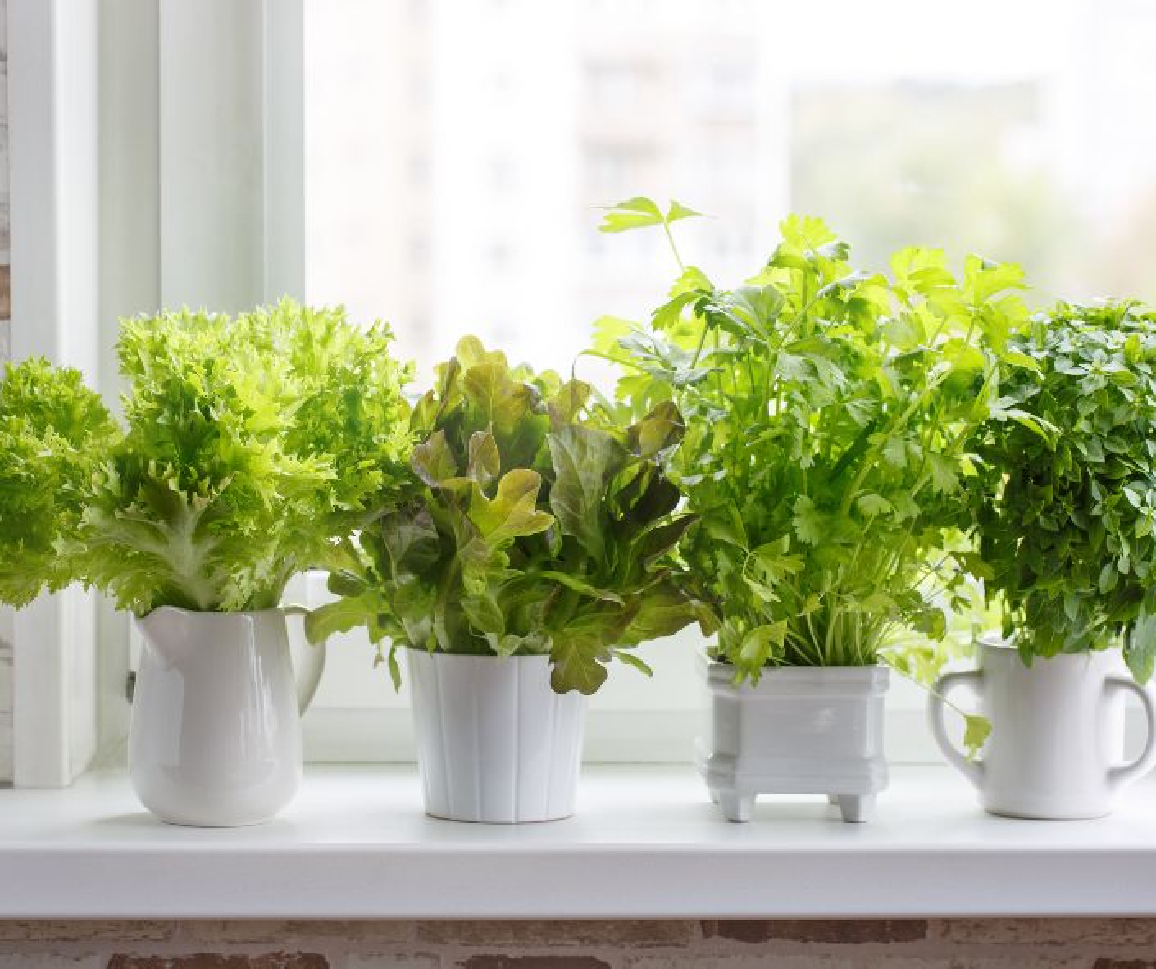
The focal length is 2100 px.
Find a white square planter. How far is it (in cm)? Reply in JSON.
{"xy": [796, 736], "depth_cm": 118.8}
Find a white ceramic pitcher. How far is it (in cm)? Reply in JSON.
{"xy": [217, 717], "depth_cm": 114.0}
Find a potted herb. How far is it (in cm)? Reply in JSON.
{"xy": [817, 484], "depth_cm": 117.4}
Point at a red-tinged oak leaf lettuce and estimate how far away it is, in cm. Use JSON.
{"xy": [522, 528], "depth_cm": 110.5}
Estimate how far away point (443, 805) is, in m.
1.193
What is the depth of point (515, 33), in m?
1.385
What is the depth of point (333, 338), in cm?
115.3
